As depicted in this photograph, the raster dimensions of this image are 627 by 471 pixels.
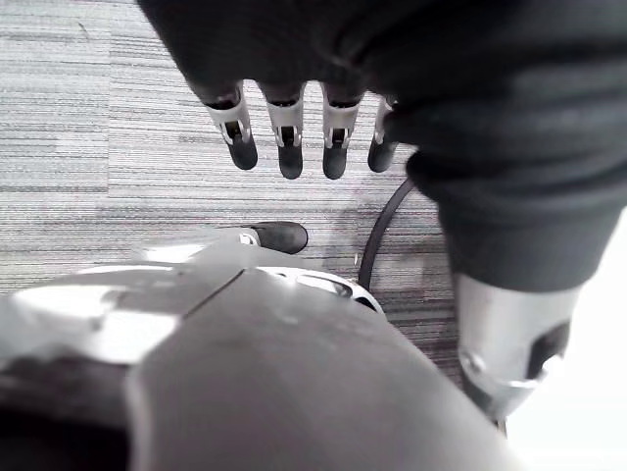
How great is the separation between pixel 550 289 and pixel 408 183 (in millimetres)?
613

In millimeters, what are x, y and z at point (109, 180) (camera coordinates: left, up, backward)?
(397, 118, -554)

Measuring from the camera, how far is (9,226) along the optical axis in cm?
52.4

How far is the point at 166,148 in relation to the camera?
22.51 inches

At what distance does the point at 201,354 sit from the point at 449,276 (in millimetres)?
647

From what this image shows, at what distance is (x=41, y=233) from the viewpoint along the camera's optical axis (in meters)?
0.532

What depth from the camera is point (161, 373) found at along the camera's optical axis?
0.072m

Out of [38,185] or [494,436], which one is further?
[38,185]

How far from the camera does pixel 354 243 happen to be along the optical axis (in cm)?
61.9

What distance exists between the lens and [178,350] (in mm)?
81

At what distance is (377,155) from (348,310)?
0.279 feet

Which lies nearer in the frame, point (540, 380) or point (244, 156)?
point (540, 380)

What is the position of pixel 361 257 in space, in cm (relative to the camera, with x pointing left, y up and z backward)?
(-8.4, -2.9, -62.0)

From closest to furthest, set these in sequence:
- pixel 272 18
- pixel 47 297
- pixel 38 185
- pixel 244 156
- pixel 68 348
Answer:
pixel 272 18, pixel 68 348, pixel 47 297, pixel 244 156, pixel 38 185

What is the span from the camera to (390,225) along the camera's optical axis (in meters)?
0.635

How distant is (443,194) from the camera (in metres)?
0.065

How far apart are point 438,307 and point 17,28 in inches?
39.12

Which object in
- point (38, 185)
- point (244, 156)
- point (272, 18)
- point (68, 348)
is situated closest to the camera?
point (272, 18)

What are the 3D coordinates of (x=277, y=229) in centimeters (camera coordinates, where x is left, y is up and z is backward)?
(8.7, 2.9, -58.5)

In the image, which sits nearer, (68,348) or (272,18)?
(272,18)

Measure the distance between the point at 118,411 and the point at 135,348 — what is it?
2.2cm

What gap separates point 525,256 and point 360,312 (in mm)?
81

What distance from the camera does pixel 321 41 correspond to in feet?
0.198
